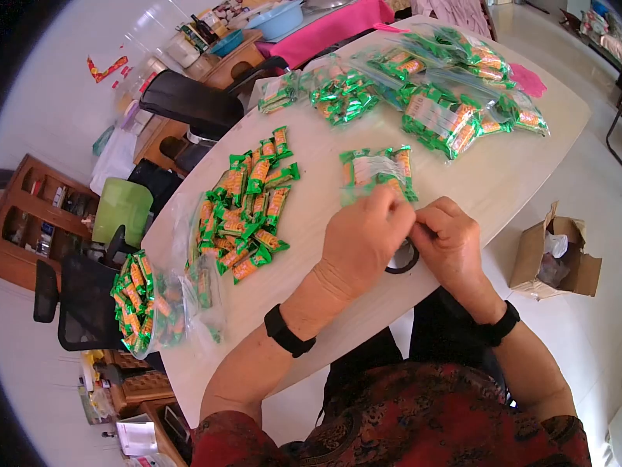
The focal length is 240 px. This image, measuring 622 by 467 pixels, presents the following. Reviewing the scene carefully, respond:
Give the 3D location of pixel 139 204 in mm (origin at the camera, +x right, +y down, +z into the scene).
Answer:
(-1146, -205, 1273)

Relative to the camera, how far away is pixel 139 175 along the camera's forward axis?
4.310 ft

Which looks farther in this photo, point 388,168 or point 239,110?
point 239,110

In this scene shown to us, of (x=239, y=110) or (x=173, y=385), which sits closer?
(x=173, y=385)

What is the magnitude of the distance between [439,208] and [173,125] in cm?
120.9

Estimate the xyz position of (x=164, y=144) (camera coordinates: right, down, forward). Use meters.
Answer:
(-0.766, -0.460, 0.998)

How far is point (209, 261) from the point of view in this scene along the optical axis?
1.395 feet

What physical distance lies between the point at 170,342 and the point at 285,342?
339 mm

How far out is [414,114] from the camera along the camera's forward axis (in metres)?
0.306

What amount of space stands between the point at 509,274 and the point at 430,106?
84.2 cm

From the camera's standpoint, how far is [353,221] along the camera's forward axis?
0.745 feet

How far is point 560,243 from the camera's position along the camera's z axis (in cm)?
41.0

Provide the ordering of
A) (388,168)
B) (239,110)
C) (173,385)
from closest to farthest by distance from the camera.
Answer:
(388,168)
(173,385)
(239,110)

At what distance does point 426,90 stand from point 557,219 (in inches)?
26.32

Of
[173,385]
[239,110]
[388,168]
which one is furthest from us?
[239,110]

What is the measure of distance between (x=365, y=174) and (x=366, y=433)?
1.118 feet

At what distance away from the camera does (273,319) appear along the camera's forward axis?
247 mm

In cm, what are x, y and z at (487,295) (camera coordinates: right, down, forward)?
(19.3, 6.7, 20.3)

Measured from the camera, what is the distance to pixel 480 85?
25.0cm

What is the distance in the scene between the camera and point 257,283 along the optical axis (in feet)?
1.263

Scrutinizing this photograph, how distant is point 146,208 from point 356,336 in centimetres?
159.7

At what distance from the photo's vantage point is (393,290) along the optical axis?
11.37 inches
